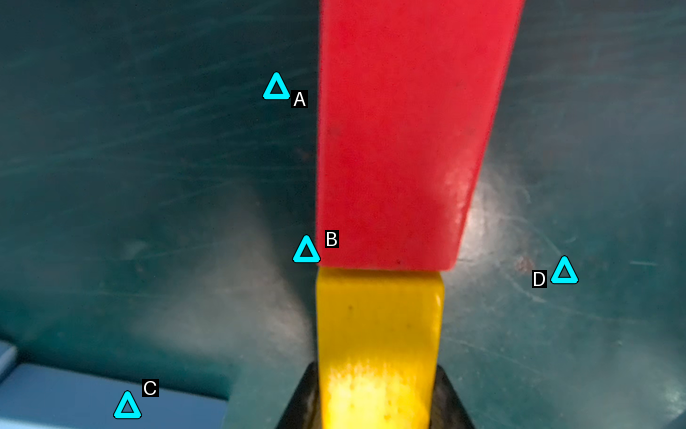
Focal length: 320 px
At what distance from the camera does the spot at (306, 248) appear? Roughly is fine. That's 3 inches.
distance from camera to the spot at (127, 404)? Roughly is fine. The spot at (127, 404) sits about 4 inches away.
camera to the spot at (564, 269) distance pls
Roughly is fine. I'd say 3 inches.
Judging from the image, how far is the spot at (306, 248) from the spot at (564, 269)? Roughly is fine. Roughly 3 inches.
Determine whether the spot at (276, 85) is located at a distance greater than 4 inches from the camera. no
